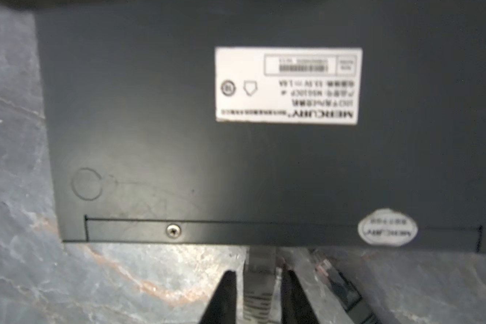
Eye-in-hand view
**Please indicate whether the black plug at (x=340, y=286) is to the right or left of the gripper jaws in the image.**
Right.

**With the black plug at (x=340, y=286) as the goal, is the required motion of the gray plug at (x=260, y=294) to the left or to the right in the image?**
Right.

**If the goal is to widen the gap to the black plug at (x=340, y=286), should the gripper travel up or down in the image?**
Up.

